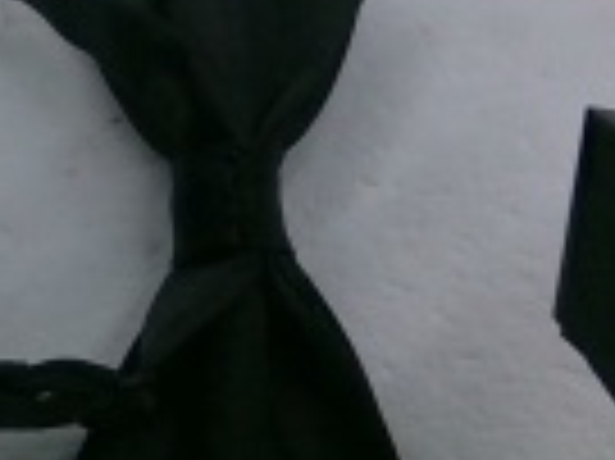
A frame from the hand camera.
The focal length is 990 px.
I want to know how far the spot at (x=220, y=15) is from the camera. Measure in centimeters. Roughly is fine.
14
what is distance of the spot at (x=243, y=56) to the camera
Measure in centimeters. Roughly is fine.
14
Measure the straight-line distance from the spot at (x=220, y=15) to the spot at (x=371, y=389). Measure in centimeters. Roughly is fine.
6
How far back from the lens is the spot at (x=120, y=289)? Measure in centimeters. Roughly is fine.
14
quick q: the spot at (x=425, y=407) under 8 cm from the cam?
no
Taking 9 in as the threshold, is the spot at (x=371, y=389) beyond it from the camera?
no
